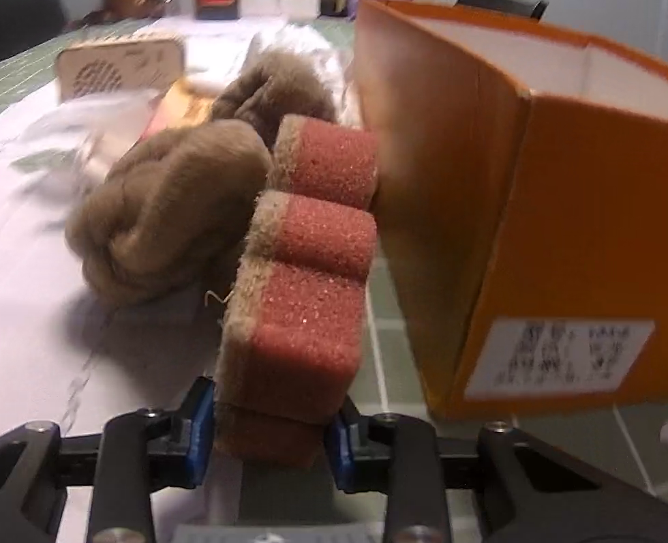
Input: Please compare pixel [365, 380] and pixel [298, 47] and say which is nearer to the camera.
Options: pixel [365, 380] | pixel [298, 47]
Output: pixel [365, 380]
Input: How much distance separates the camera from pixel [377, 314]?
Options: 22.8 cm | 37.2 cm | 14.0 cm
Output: 22.8 cm
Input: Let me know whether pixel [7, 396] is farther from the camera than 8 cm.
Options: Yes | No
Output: Yes
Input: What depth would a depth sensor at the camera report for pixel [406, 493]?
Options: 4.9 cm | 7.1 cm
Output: 7.1 cm
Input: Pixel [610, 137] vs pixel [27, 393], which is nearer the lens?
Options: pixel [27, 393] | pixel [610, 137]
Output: pixel [610, 137]
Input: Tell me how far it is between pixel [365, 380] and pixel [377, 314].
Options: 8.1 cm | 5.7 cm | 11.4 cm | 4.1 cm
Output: 4.1 cm
